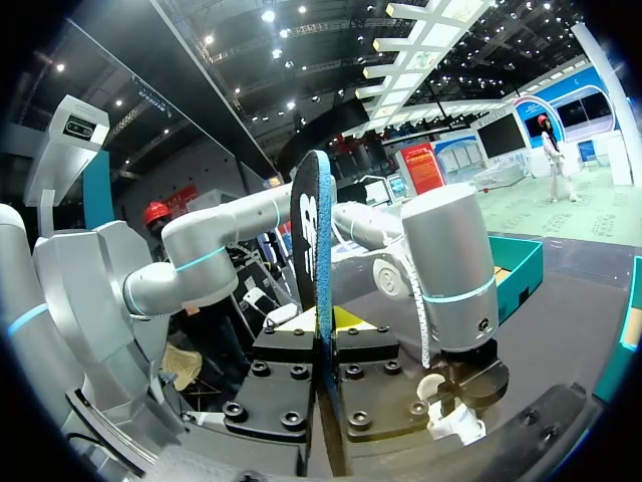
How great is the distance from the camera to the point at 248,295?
6.967ft

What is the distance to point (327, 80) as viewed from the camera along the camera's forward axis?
17.739ft

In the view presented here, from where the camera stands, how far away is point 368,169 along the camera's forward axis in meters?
7.613

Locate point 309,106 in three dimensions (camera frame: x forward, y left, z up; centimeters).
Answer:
(635.4, 55.5, 422.3)

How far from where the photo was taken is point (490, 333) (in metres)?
0.169

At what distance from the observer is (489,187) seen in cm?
507.0

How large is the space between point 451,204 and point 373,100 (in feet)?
26.862

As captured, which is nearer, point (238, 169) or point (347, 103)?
point (347, 103)

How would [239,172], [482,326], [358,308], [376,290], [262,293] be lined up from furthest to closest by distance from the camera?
1. [239,172]
2. [262,293]
3. [376,290]
4. [358,308]
5. [482,326]

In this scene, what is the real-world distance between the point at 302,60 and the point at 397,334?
6288 millimetres

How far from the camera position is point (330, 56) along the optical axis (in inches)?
175.01

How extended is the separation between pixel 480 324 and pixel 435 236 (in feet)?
0.384

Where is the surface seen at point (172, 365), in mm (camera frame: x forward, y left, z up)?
(1442, 1595, -1387)

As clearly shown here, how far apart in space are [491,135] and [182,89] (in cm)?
916.4

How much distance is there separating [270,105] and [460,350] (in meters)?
7.258

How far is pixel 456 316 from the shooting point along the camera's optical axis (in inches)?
7.18

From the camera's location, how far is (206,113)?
482.3 cm

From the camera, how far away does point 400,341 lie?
0.581 metres

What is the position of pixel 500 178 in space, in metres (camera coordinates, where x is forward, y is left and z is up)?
(4.481, -5.030, 1.532)

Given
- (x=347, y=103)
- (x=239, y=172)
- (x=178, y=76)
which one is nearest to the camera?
(x=178, y=76)

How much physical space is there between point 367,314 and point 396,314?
0.141m

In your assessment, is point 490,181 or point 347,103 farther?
point 347,103

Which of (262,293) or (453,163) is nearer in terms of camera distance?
(262,293)
